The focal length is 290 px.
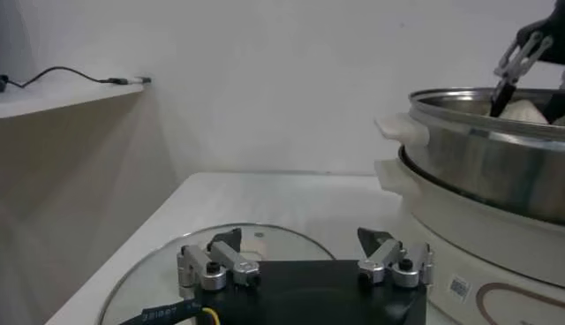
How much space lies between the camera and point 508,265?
24.8cm

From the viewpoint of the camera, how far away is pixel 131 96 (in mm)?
677

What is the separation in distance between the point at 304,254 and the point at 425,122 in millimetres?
238

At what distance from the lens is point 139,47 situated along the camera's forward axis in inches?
25.07

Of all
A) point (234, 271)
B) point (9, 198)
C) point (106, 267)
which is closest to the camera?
point (234, 271)

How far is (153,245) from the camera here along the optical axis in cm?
44.5

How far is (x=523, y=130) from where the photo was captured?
21.3cm

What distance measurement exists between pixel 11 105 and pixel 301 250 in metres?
0.432

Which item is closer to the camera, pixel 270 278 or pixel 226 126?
pixel 270 278

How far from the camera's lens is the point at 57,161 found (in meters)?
0.759

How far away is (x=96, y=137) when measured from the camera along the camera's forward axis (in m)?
0.725

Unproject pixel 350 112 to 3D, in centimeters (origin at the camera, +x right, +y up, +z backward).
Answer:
(14.5, 11.6, -64.1)

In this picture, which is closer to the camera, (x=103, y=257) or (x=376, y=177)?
(x=376, y=177)

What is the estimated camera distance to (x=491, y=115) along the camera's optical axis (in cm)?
37.7

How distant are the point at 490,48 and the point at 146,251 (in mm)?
721

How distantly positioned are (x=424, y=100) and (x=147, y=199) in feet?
2.303

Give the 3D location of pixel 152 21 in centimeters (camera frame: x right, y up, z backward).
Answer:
(-28.4, 30.6, -61.5)

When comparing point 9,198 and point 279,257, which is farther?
point 9,198

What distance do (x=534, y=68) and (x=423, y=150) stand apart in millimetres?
478

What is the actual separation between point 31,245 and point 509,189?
1.179m

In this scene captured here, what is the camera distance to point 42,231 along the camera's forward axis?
2.806ft

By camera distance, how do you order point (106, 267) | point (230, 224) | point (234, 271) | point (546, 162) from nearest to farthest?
point (234, 271) < point (546, 162) < point (106, 267) < point (230, 224)

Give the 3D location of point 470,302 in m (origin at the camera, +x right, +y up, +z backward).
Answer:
(0.179, -0.132, -0.277)
